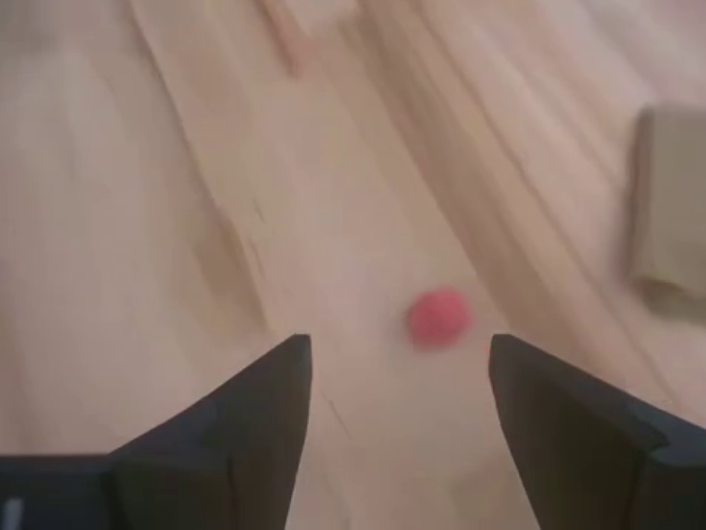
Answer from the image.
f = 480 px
Given the spot at pixel (x=565, y=337) and the spot at pixel (x=484, y=41), return the one closer to the camera. Tell me briefly.
Answer: The spot at pixel (x=565, y=337), by the look of it.
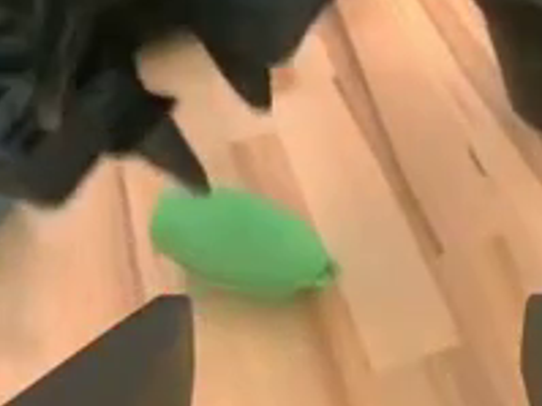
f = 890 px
Given the spot at pixel (x=25, y=200) and the spot at pixel (x=358, y=358), return the one closer to the camera. Tell me briefly.
Answer: The spot at pixel (x=25, y=200), by the look of it.
